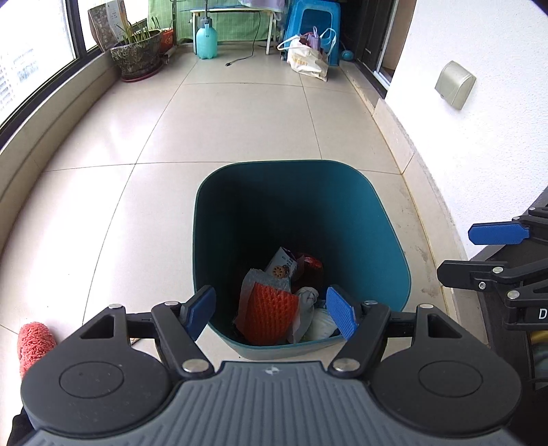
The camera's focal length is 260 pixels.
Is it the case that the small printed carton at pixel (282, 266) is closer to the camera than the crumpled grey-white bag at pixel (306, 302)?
no
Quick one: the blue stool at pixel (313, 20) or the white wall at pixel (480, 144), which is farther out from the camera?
blue stool
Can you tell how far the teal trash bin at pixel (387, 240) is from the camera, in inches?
12
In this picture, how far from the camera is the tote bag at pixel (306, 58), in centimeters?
110
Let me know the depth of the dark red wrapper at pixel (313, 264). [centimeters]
50
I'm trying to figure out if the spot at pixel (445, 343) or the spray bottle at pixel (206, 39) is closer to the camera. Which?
spot at pixel (445, 343)
